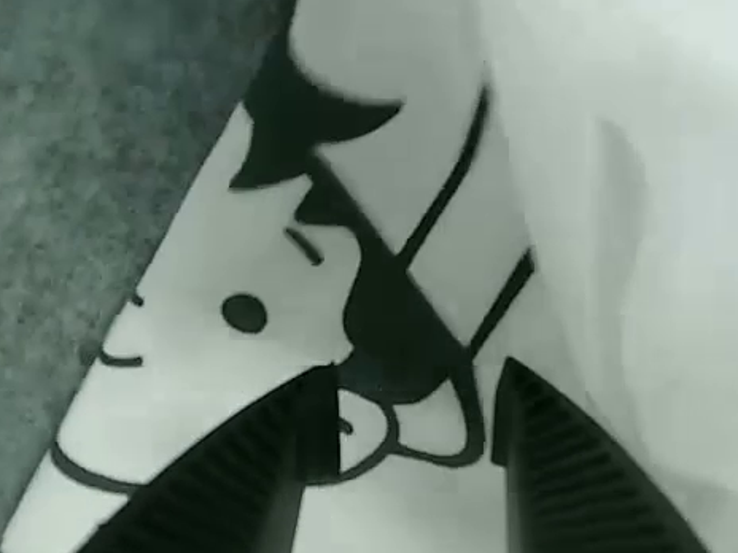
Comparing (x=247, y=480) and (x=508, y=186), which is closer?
(x=247, y=480)

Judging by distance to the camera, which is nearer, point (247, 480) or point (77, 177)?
point (247, 480)

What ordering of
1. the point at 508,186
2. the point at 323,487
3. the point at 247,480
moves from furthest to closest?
the point at 323,487, the point at 508,186, the point at 247,480

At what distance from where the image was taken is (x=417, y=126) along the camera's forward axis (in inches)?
5.51

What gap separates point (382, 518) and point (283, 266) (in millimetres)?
58

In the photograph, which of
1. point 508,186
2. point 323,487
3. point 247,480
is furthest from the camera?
point 323,487

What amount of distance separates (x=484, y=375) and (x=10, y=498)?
11.3 centimetres

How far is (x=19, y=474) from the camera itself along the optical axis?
0.17 m

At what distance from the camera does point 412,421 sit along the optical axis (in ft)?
0.49

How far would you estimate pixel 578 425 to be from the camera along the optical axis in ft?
0.36

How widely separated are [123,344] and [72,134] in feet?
0.15

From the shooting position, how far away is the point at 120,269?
0.15 metres

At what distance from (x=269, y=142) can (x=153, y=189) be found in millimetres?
27

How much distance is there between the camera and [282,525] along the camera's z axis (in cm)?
10.5

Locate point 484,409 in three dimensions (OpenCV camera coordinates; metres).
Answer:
(0.024, 0.027, 0.148)

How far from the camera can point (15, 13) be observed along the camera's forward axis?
0.491 ft

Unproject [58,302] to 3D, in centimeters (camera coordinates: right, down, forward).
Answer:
(-6.8, 0.6, 15.8)

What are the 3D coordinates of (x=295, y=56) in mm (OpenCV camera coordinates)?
(-15, -44, 141)

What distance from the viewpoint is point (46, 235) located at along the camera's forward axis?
0.16m

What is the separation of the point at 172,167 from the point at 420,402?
71 mm

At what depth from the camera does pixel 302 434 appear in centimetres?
11.9

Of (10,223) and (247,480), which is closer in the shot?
(247,480)

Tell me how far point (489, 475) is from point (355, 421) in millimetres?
30
